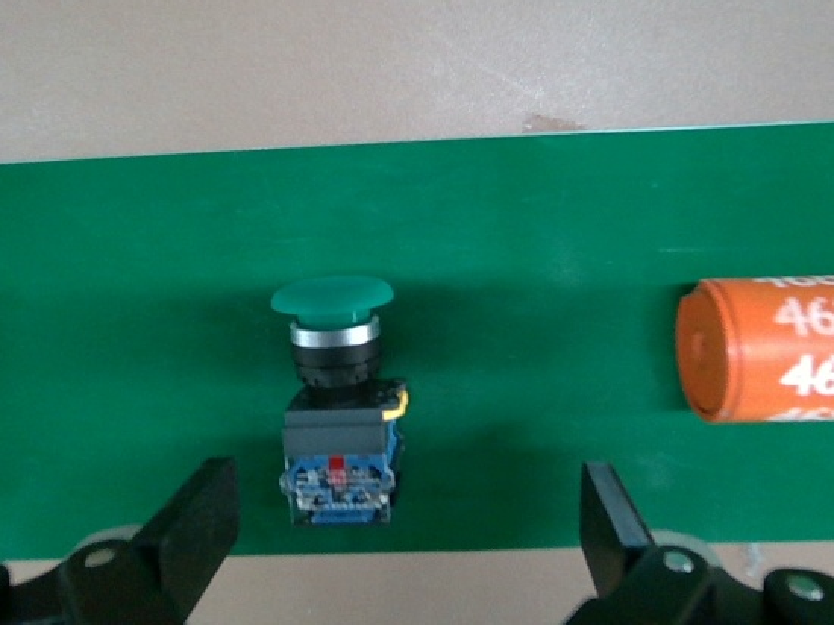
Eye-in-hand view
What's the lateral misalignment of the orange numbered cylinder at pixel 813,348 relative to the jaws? right 113 millimetres
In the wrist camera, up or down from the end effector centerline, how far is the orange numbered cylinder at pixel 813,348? up 35 millimetres
